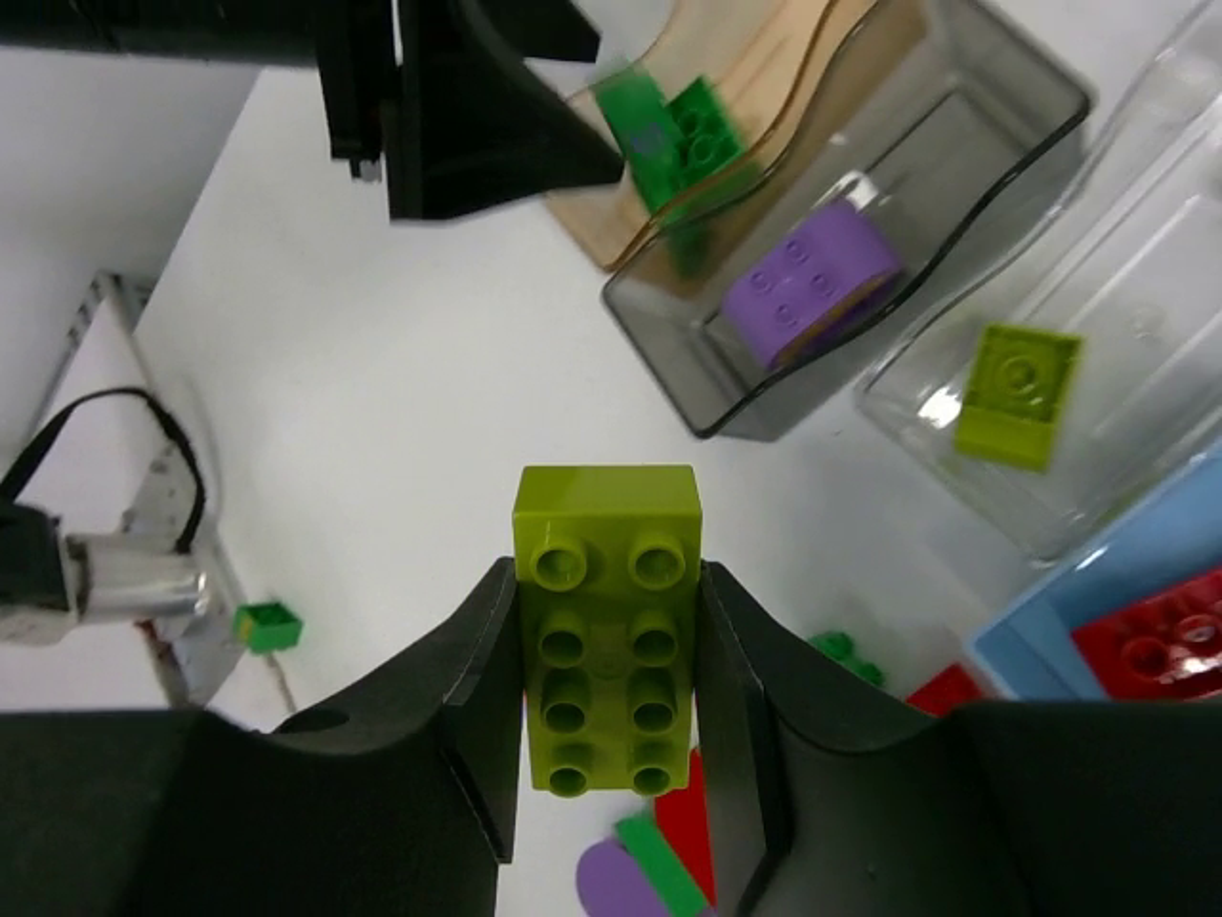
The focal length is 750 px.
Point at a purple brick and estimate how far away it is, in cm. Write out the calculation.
Location: (825, 268)
Endpoints: (743, 339), (873, 229)
Span in pixels = √((873 − 743)² + (339 − 229)²) = 170 px
Physical span ≈ 6.0 cm
Depth = focal length × physical span ÷ span in pixels = 750 × 6.0 ÷ 170 = 26.5 cm
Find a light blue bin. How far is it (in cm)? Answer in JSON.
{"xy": [1165, 543], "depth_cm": 24.5}
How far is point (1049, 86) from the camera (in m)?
0.228
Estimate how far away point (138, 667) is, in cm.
62.1
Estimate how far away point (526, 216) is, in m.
0.417
